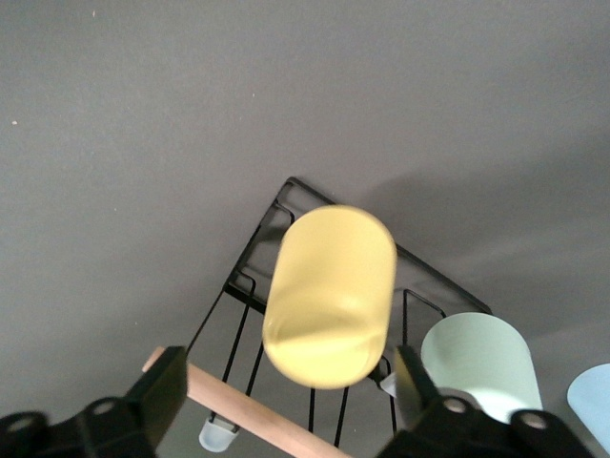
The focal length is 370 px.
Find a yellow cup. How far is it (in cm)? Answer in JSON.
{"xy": [330, 286], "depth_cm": 18.3}
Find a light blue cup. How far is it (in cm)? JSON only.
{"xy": [591, 400], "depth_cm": 34.5}
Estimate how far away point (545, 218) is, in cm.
30.6
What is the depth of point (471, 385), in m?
0.209
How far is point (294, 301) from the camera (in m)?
0.187
